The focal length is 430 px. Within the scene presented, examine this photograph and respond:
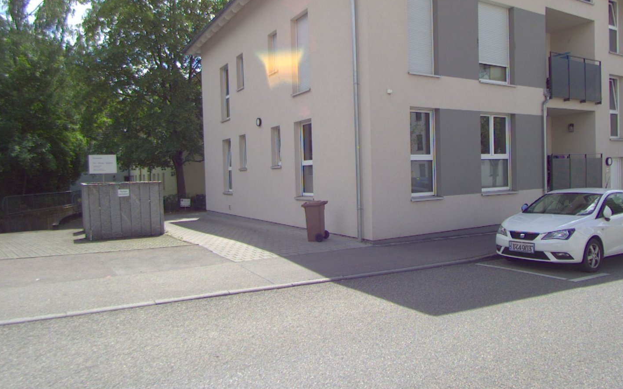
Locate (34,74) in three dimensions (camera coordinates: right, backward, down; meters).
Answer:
(-16.36, -25.18, -6.84)

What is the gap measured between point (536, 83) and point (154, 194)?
11.8 meters

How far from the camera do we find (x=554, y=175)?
43.5ft

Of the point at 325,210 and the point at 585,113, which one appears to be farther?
the point at 585,113

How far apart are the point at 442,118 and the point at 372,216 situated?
321 cm

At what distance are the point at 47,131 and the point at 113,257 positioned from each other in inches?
1035

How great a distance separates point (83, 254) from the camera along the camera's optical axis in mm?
8128

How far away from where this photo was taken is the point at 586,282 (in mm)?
6598

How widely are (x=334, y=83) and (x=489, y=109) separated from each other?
15.2ft

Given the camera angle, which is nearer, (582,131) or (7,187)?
(582,131)

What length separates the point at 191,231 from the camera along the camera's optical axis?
12.0 m

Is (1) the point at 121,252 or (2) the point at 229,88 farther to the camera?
(2) the point at 229,88

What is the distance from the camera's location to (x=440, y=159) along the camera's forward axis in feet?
35.7

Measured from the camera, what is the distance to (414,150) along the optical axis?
10683 mm

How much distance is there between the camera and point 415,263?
7.95m

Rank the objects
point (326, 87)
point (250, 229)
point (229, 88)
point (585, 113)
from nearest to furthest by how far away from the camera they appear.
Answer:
1. point (326, 87)
2. point (250, 229)
3. point (585, 113)
4. point (229, 88)

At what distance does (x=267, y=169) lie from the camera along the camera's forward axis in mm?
14164

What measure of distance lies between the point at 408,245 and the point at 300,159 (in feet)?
15.0

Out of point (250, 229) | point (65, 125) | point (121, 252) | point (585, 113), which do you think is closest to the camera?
point (121, 252)

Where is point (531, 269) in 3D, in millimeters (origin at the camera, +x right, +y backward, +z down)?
(3732, -7381, 1227)

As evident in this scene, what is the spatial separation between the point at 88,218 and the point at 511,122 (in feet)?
39.9

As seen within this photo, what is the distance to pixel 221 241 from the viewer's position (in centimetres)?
980

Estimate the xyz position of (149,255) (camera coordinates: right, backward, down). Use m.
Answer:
(-3.03, -8.05, 1.09)
